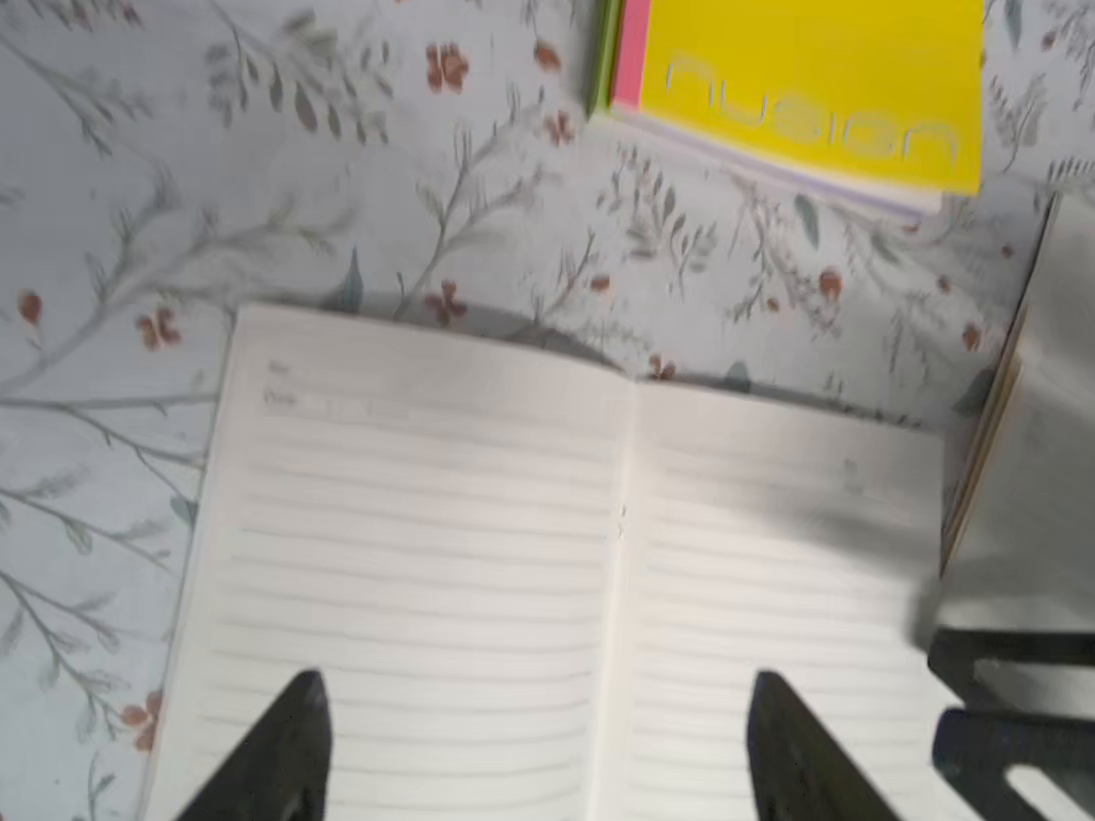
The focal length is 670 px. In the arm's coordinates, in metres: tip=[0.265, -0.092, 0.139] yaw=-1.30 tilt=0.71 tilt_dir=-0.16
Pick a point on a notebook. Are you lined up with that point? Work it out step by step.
Notebook: pixel (540, 546)
Spot straight below the gripper: (401, 562)
Offset right in the image ≈ 0.047 m
Offset up in the image ≈ 0.002 m
Image right, in the arm's axes = (cos(yaw), sin(yaw)) = (cos(-1.30), sin(-1.30)) = (0.267, -0.964)
Image up, in the arm's axes = (-sin(yaw), cos(yaw)) = (0.964, 0.267)
Move = offset right × image right + offset up × image up = 0.047 × (0.267, -0.964) + 0.002 × (0.964, 0.267) = (0.014, -0.045) m
Target = tip + move = (0.265, -0.092) + (0.014, -0.045) = (0.279, -0.137) m
Length of the move = √(0.014² + (-0.045)²) = 0.047 m
Lined up (within 0.02 m)? 0.047 ≥ 0.02, so no
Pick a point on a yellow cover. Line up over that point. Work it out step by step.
Yellow cover: pixel (813, 42)
Spot straight below the gripper: (401, 562)
Offset right in the image ≈ 0.148 m
Offset up in the image ≈ 0.178 m
Image right, in the arm's axes = (cos(yaw), sin(yaw)) = (cos(-1.30), sin(-1.30)) = (0.267, -0.964)
Image up, in the arm's axes = (-sin(yaw), cos(yaw)) = (0.964, 0.267)
Move = offset right × image right + offset up × image up = 0.148 × (0.267, -0.964) + 0.178 × (0.964, 0.267) = (0.211, -0.095) m
Target = tip + move = (0.265, -0.092) + (0.211, -0.095) = (0.476, -0.187) m
Length of the move = √(0.211² + (-0.095)²) = 0.231 m
Lined up before moving (within 0.02 m)? 0.231 ≥ 0.02, so no
